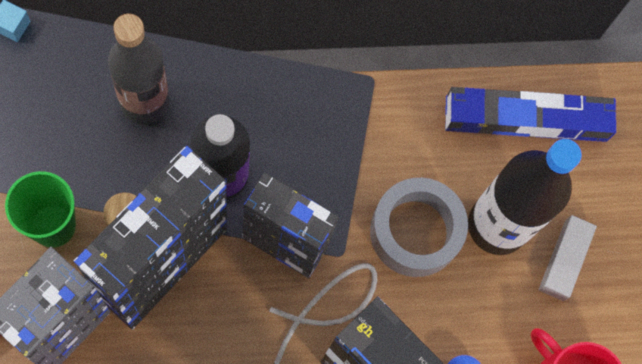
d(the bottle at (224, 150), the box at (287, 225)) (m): 0.11
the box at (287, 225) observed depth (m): 1.24
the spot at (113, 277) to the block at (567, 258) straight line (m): 0.55
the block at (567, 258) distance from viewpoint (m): 1.40
